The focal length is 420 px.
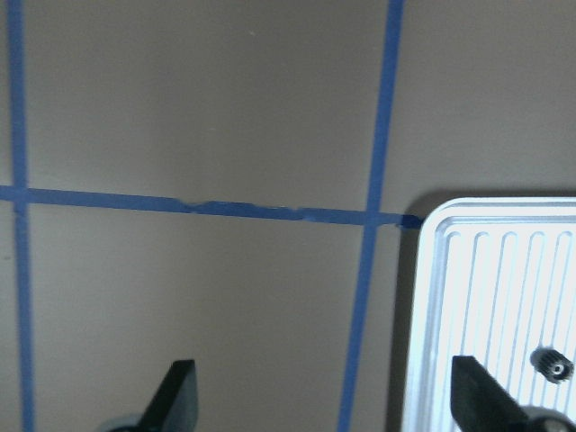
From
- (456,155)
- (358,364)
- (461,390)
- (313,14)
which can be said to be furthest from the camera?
(358,364)

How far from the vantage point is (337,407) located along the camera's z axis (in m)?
0.325

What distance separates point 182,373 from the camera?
133mm

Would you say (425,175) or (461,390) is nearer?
(461,390)

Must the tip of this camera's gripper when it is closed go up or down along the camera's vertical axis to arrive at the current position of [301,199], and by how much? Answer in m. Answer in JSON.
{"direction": "up", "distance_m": 0.069}

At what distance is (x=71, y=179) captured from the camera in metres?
0.281

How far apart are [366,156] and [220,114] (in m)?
0.101

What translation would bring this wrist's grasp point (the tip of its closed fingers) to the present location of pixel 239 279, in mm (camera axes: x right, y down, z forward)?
(-48, -12, 140)

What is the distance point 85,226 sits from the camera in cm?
28.8

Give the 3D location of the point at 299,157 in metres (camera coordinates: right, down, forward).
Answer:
(0.006, -0.040, 0.283)

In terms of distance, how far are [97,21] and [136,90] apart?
0.047 meters

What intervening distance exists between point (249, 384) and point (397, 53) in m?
0.258

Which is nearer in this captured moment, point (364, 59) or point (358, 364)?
point (364, 59)

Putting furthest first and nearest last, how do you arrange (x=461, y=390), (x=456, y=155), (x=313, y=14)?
(x=456, y=155), (x=313, y=14), (x=461, y=390)

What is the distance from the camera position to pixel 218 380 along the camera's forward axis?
1.037 feet

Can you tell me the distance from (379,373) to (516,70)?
235mm

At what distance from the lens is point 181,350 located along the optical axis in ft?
1.017

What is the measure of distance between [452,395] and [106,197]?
0.787 ft

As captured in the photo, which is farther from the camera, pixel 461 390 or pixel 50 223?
pixel 50 223

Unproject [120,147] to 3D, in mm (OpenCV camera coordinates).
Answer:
(-112, -46, 277)

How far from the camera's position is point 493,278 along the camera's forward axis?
30.3cm

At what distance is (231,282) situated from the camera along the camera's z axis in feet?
0.984

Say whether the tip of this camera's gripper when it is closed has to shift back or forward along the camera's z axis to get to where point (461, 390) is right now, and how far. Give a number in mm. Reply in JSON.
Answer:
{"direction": "back", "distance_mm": 24}

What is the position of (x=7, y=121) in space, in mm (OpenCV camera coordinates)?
(-184, -61, 272)

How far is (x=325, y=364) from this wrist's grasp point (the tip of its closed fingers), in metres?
0.166

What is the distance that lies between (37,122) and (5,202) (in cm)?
5.9

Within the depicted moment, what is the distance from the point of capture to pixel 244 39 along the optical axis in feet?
0.872
